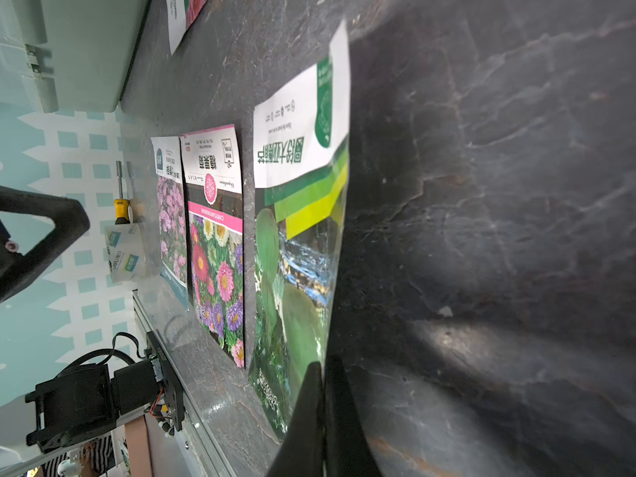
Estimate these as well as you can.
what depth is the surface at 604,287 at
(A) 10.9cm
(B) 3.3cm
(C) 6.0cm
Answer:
C
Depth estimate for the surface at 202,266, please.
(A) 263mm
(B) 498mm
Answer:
A
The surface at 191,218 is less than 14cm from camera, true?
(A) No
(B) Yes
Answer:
A
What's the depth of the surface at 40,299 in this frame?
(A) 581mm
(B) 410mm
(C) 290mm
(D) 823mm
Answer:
A
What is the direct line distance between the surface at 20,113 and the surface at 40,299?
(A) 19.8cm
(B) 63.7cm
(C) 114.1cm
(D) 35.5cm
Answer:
D
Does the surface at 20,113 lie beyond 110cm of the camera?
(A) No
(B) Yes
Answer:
A
